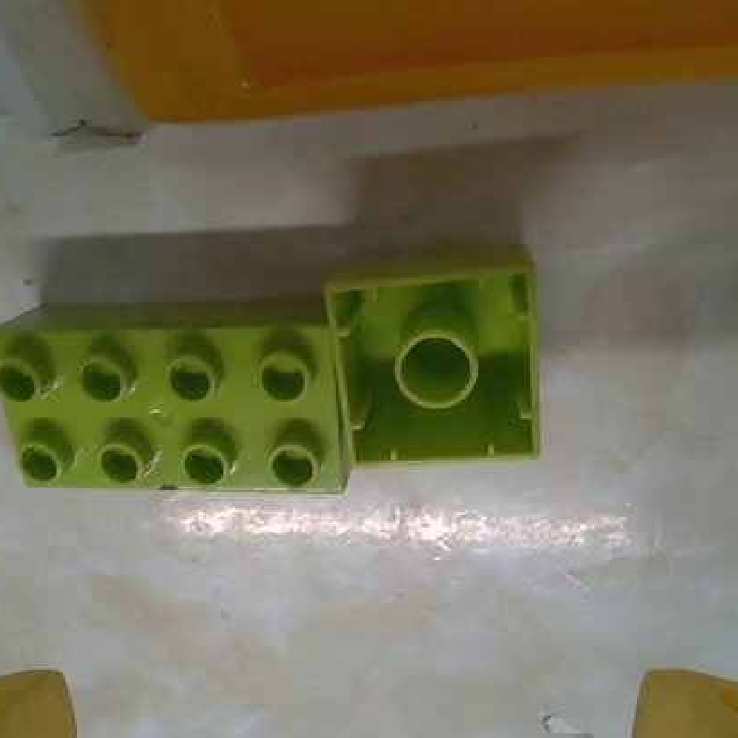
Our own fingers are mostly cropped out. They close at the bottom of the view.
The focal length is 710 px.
| the orange container at <492, 45> horizontal side vs hand | Right |
| fingers to the orange container at <492, 45> forward along the gripper's axis | 2.3 cm |
| vertical error from the gripper axis to the orange container at <492, 45>, wrist view | 7.8 cm up |
